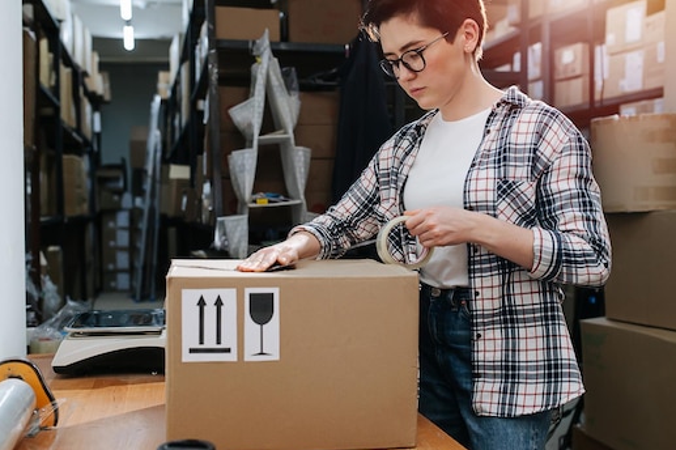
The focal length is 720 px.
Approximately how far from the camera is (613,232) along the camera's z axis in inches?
91.3

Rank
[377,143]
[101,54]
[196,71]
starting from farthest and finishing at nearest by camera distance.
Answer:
1. [101,54]
2. [196,71]
3. [377,143]

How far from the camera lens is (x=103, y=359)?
1.45m

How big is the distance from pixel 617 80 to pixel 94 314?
3238mm

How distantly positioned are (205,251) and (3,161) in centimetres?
245

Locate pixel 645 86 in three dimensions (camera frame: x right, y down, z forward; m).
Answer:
(1.58, -0.71, 3.77)

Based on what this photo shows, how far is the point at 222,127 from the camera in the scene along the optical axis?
307cm

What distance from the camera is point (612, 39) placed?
12.9 ft

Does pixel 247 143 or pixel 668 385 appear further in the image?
pixel 247 143

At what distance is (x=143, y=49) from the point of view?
917cm

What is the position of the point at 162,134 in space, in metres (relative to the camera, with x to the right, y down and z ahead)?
(-1.97, -1.02, 8.13)

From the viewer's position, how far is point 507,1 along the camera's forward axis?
15.8 ft

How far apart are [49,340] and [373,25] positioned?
1.09 meters

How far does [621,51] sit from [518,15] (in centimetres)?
88

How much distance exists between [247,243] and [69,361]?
1.40 m

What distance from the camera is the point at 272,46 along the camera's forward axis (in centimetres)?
297

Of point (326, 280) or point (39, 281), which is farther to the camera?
point (39, 281)

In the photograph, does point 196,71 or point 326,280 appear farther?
point 196,71

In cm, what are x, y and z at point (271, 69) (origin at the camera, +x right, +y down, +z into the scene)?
(-25, -59, 275)

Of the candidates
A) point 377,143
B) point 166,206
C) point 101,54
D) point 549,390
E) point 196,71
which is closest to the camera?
point 549,390

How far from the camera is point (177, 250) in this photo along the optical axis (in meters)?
7.25

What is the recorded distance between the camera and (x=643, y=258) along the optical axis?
2213 millimetres

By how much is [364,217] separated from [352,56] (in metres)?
1.46
